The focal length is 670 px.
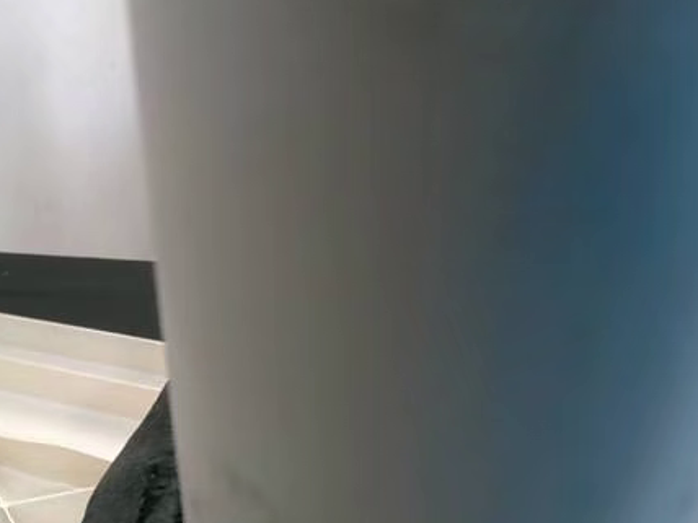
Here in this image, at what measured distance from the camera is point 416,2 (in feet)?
0.150

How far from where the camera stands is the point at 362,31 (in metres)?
0.047

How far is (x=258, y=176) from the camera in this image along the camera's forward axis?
0.176 feet

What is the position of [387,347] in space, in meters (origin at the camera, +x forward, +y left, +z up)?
(0.054, -0.003, -0.007)

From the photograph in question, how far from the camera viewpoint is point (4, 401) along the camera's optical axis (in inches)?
18.10

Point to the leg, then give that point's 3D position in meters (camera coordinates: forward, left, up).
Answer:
(428, 289), at (0.052, -0.006, -0.002)

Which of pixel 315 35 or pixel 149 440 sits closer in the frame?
pixel 315 35

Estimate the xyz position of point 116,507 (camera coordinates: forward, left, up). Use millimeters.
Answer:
(70, 25, -27)

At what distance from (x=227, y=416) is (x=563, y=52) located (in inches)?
1.63

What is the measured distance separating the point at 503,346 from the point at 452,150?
0.62 inches

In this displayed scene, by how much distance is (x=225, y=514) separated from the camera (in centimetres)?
6.4

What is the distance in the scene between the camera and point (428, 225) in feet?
0.166

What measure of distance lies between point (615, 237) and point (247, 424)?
35mm

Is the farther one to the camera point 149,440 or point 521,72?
point 149,440

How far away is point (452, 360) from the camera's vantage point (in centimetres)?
5.3

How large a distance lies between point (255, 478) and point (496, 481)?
2.2cm

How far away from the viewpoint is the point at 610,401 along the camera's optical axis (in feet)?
0.182
